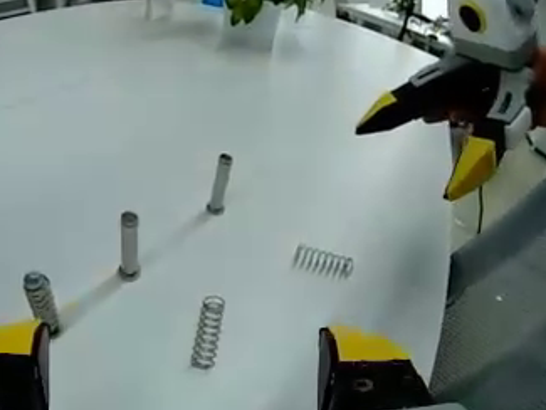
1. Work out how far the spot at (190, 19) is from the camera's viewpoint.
97.3 centimeters.
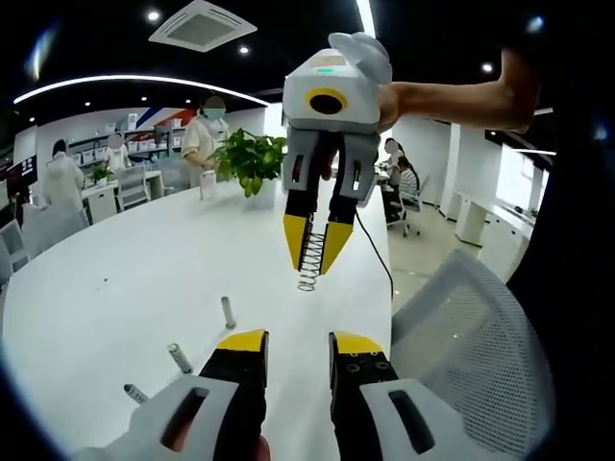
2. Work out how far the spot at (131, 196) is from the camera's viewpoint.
204.5 centimeters.
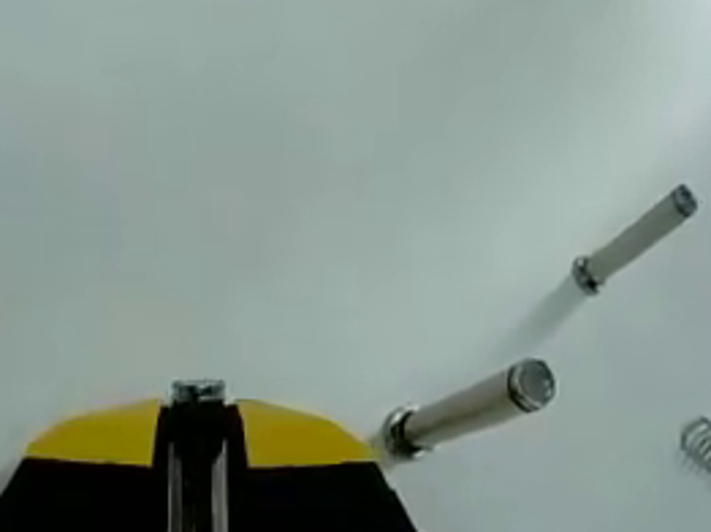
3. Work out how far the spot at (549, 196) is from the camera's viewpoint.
24.2 centimeters.
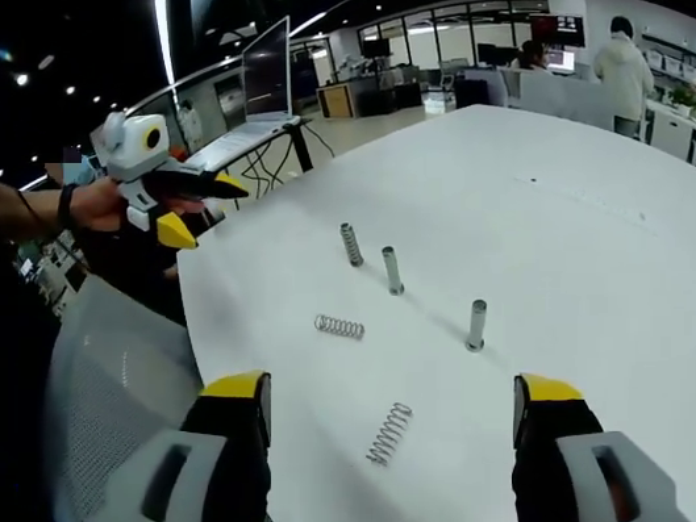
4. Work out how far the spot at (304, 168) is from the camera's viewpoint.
82.3 centimeters.
